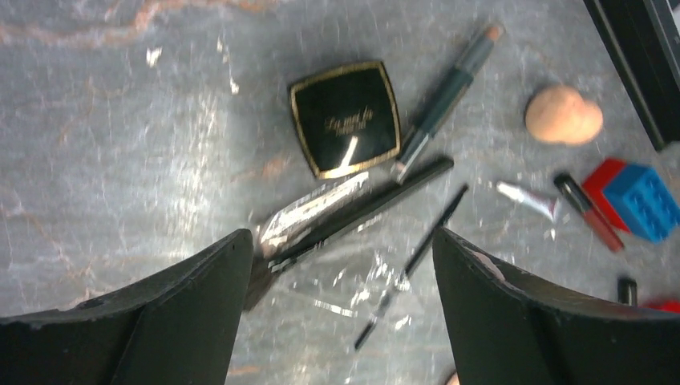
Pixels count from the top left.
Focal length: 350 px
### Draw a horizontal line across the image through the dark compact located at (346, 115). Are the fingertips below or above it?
The fingertips appear below the dark compact located at (346, 115) in the image.

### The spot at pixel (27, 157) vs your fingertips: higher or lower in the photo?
In the photo, the spot at pixel (27, 157) appears higher than the fingertips.

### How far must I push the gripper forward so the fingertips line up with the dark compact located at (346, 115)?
The dark compact located at (346, 115) is 3.7 in ahead.

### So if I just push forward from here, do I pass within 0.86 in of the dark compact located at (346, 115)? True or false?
true

